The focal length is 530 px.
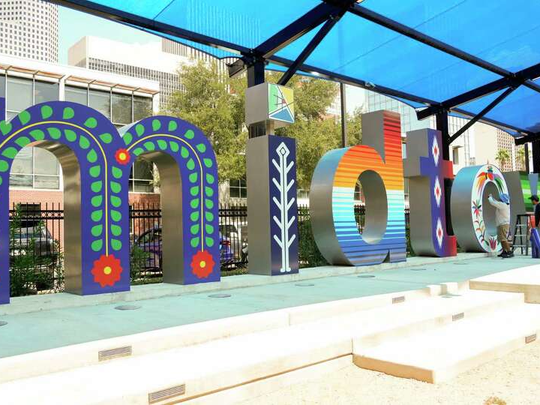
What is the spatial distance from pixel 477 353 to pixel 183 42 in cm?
770

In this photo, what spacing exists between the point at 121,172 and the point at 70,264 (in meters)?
1.60

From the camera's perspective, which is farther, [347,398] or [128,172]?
[128,172]

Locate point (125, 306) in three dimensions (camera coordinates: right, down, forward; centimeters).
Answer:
(-201, 144, 743)

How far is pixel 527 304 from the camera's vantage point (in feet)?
27.2

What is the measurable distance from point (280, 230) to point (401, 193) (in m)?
4.36

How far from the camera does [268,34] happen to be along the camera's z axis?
401 inches

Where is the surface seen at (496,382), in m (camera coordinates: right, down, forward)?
(2.00, 1.59, 4.67)

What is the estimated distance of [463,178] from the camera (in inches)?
618

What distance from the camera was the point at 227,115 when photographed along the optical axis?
94.2 ft

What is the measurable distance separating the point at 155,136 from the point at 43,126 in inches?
71.1

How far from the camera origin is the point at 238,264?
14.5m

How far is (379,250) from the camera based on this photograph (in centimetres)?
1237

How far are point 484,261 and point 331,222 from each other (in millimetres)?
5248

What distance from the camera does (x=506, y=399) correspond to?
4240 millimetres

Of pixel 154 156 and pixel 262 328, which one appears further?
pixel 154 156

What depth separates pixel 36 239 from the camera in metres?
10.6

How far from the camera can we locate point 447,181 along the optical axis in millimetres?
15110

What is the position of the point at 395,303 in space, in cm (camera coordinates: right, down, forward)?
(185, 148, 779)

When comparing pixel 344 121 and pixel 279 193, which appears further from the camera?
pixel 344 121

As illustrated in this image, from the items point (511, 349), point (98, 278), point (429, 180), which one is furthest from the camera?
point (429, 180)

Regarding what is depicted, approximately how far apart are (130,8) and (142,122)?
1.87m

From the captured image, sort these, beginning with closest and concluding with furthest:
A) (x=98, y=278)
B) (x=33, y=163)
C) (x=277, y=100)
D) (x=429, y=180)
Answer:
(x=98, y=278) → (x=277, y=100) → (x=429, y=180) → (x=33, y=163)
